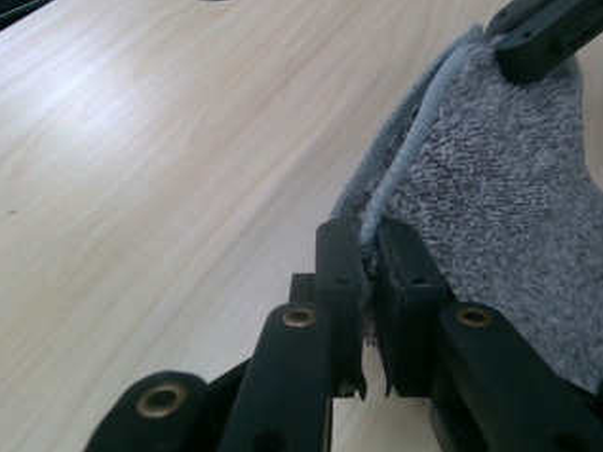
Input: Pixel x=598, y=238 and pixel x=480, y=310: which is further from the camera? Answer in JSON.
Output: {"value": "pixel x=598, y=238"}
Input: Taking depth into account, what's the distance between pixel x=444, y=40 and pixel x=371, y=257, in millimeters? Answer in JSON.
Output: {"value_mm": 253}
Input: Camera distance of pixel x=136, y=192, in millimeters? Answer in JSON.
Output: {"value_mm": 229}
Input: Is pixel x=371, y=257 set back farther from the camera than pixel x=556, y=194? Answer in JSON.
Output: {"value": false}
Input: Is pixel x=444, y=40 set back farther from the camera than pixel x=240, y=221? Answer in JSON.
Output: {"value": true}
